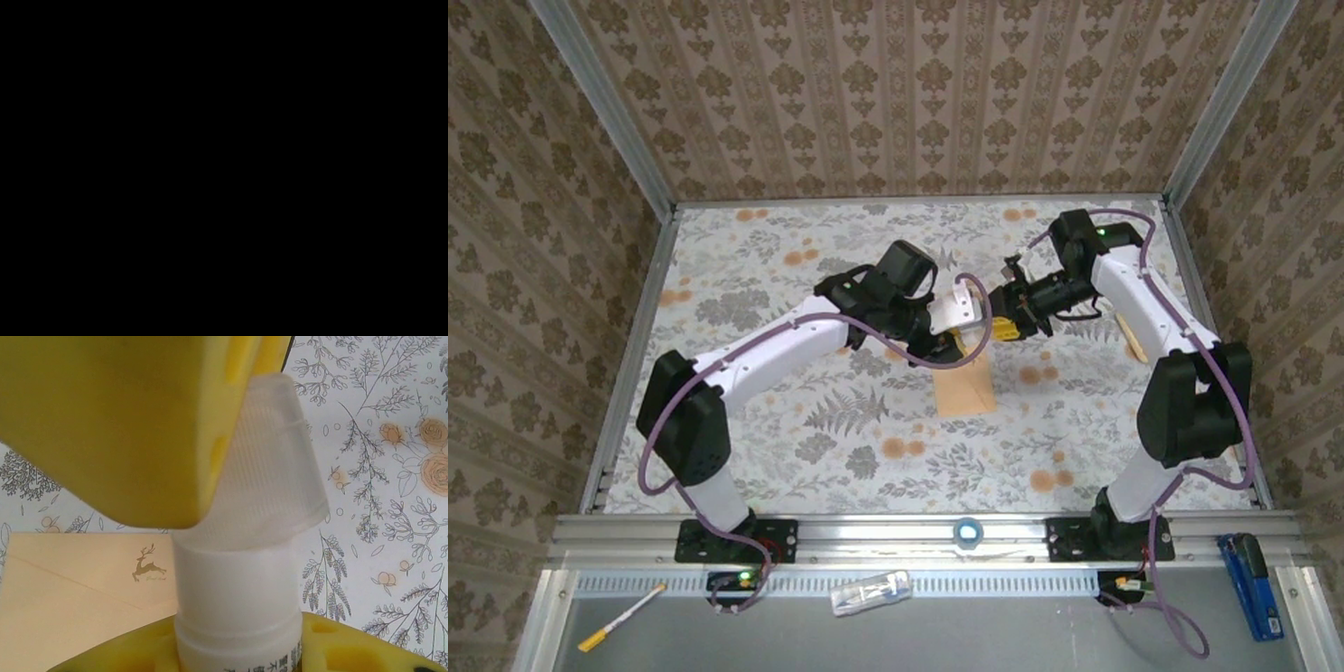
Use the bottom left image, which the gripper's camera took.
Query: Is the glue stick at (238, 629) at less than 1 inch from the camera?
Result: Nope
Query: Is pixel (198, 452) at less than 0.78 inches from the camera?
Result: Nope
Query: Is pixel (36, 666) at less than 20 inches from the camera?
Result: Yep
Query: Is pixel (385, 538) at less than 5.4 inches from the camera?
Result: Nope
